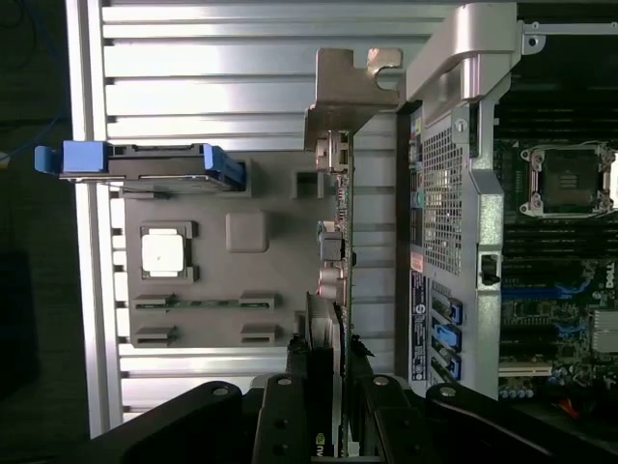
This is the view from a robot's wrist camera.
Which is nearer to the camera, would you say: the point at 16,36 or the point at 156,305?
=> The point at 156,305.
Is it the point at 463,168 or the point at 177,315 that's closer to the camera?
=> The point at 463,168.
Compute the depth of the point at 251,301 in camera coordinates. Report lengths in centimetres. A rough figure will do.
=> Approximately 39 cm.
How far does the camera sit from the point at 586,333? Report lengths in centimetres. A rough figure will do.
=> Approximately 40 cm.
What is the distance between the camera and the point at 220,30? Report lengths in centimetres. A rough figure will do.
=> Approximately 40 cm.
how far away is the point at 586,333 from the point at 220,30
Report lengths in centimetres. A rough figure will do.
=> Approximately 50 cm.
